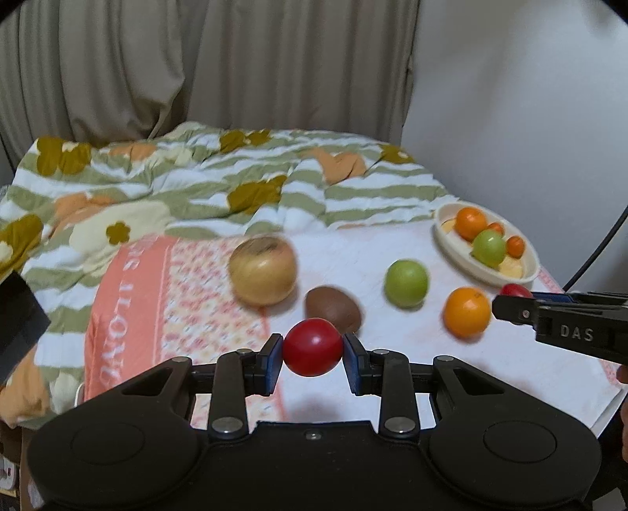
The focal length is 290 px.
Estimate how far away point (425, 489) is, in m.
0.041
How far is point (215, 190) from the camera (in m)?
0.777
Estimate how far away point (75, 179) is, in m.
0.672
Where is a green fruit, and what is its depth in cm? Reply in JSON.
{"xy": [406, 284], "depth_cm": 30.5}
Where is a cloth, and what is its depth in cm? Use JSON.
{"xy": [171, 185], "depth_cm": 78.9}
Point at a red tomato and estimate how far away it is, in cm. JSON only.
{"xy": [313, 344], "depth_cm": 13.9}
